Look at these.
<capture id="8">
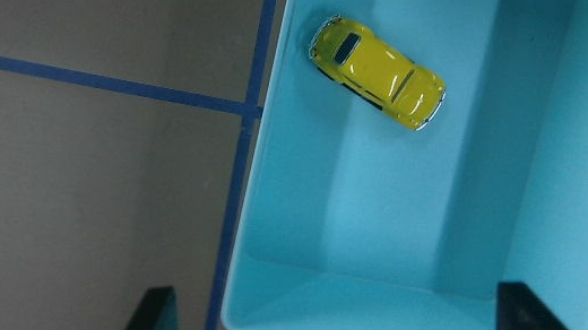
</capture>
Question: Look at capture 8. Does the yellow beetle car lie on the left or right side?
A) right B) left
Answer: A

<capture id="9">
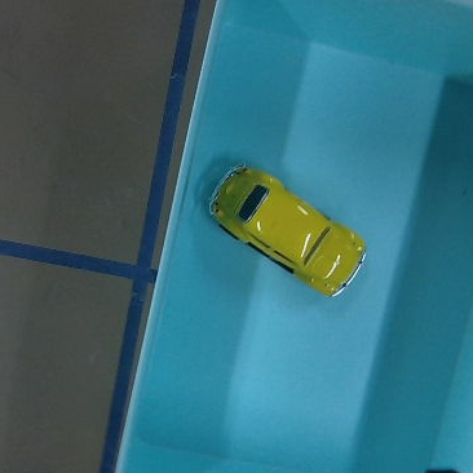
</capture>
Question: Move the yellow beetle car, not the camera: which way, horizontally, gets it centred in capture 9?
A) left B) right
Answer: A

